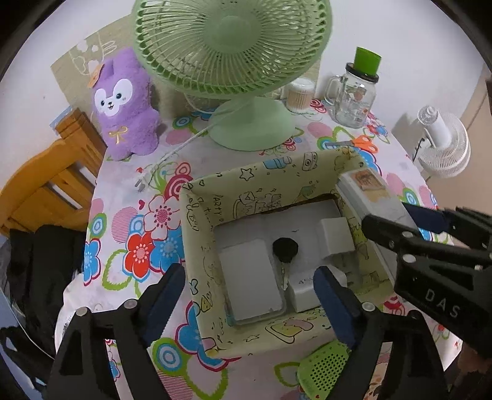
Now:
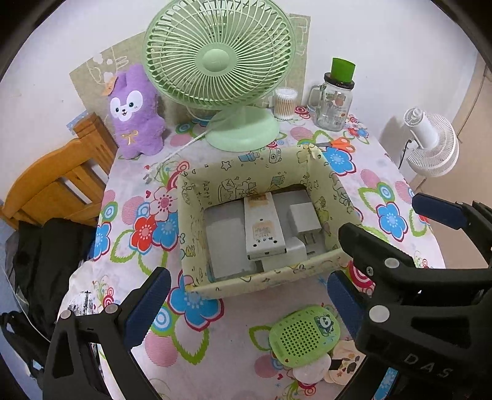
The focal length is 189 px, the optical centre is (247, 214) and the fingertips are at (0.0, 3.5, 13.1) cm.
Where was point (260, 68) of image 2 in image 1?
[289, 46]
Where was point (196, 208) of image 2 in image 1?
[206, 231]
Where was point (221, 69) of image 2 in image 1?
[239, 45]
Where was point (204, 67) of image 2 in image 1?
[216, 44]
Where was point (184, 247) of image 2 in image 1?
[199, 299]
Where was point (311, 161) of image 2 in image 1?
[349, 169]
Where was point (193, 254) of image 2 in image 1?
[211, 305]
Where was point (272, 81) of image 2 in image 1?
[299, 65]
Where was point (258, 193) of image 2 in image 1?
[282, 205]
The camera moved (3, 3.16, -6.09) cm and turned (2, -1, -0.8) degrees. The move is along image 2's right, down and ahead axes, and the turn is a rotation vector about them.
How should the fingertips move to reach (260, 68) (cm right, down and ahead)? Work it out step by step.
Match in image 1: (289, 46)
Lens distortion: too large to triangulate
Estimated depth ≈ 19.5 cm
Right of the camera ≈ 1.7 cm
Down from the camera ≈ -19.5 cm
Offset = (right, down, depth) - fingertips = (1.7, -19.5, 19.5) - (0.0, 3.5, 13.1) = (1.7, -23.0, 6.4) cm
Between the fingers? no
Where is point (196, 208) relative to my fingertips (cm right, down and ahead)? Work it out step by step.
Match in image 1: (206, 231)
Lens distortion: small
Without the rotation = (206, 231) rotated by (-2, 1, 0.8) degrees = (209, 237)
Parallax in y = 237 - 208 = 29 px
Pixels from centre = 237 - 214 = 23 px
Depth = (focal length × move down - pixels from centre × move ahead) / parallax = (189 × 3.16 - 23 × (-6.09)) / 29 = (597.24 - (-140.07)) / 29 = 737.31 / 29 = 25.4 cm
Right of the camera = (x - centre x) × depth / focal length = (196 - 247) × 25.4 / 189 = -6.9 cm
Down from the camera = (y - centre y) × depth / focal length = (208 - 214) × 25.4 / 189 = -0.8 cm
Offset = (right, down, depth) - fingertips = (-6.9, -0.8, 25.4) - (0.0, 3.5, 13.1) = (-6.9, -4.3, 12.3) cm
Between the fingers? no
